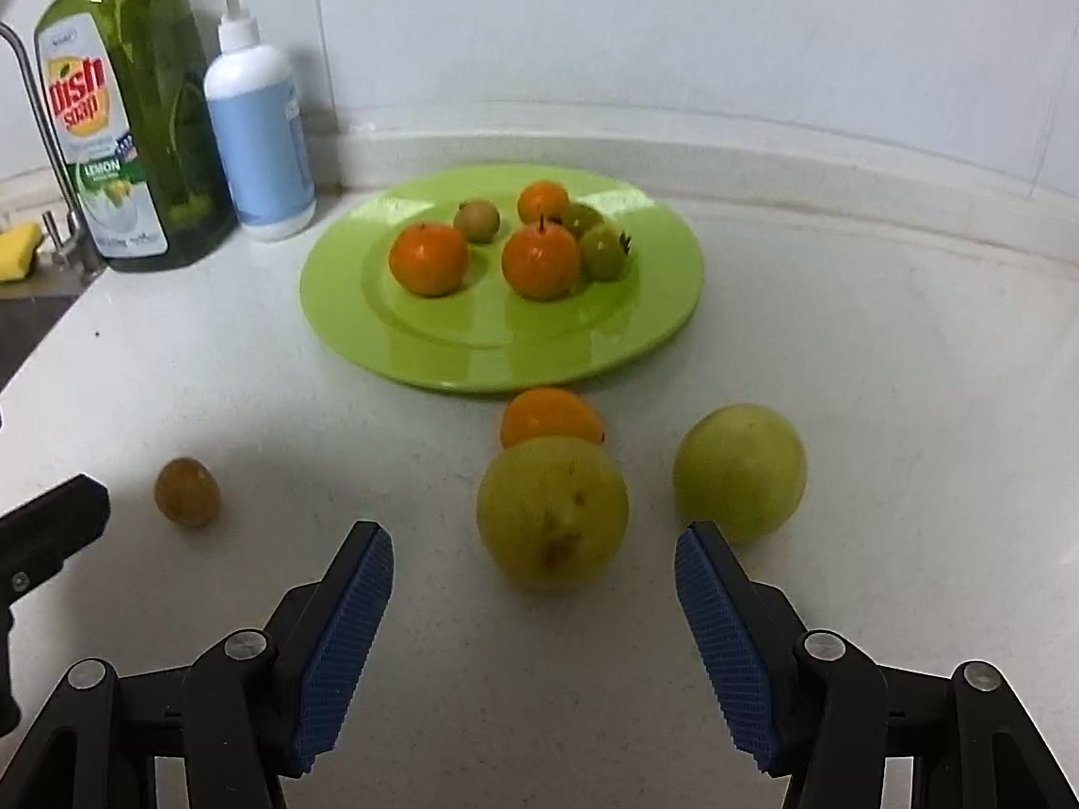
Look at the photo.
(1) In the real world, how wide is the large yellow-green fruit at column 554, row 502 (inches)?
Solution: 1.8 in, roughly.
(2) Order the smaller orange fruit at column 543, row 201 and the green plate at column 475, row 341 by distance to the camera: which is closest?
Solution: Going with the green plate.
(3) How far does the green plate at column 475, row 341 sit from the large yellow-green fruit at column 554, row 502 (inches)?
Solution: Somewhere around 5.2 in.
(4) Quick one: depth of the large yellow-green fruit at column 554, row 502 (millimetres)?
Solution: Depth: 165 mm.
